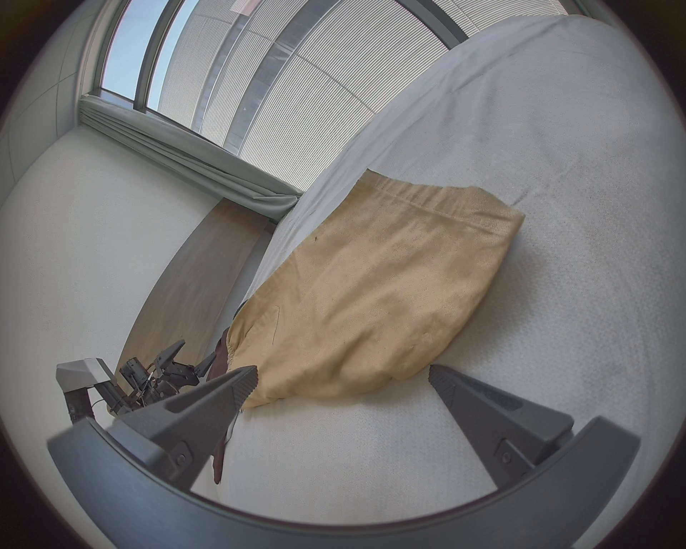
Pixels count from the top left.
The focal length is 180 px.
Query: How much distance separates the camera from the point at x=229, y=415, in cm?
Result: 6.0
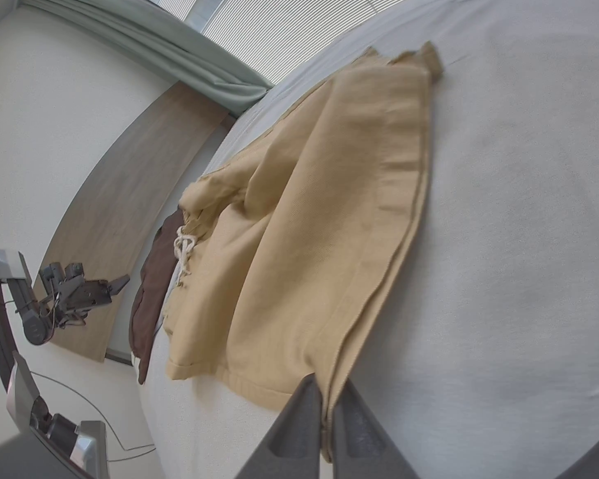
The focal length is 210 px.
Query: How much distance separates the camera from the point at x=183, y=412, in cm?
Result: 16.7
